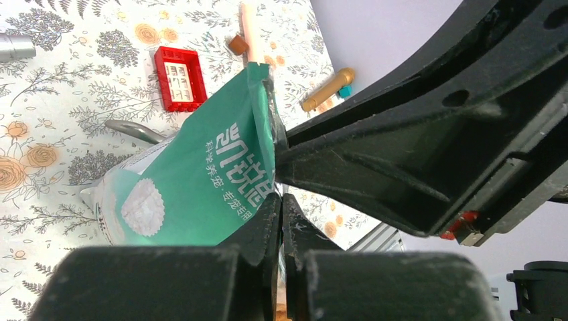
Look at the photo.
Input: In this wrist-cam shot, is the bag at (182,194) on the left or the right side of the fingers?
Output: Left.
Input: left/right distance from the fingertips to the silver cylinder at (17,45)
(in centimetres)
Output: Left by 31.6 cm.
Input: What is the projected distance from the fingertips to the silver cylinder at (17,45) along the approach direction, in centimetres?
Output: 24.3 cm.
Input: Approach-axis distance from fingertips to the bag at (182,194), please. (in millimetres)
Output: 17 mm.
